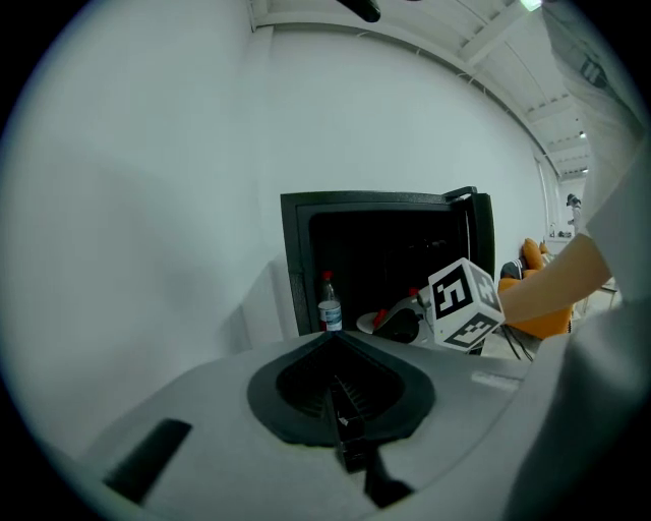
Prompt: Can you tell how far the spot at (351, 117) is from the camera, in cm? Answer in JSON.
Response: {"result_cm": 58.7}

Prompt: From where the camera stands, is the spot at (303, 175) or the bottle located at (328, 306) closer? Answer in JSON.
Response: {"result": "bottle located at (328, 306)"}

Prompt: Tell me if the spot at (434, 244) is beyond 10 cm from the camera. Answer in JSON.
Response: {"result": true}

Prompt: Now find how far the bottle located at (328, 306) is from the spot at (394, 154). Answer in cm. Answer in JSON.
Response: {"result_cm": 75.7}

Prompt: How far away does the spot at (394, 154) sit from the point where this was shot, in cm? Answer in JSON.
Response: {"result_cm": 63.3}

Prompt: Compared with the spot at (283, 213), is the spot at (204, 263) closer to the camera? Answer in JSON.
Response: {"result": false}

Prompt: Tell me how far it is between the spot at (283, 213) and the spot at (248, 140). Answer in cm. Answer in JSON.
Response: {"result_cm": 60.6}

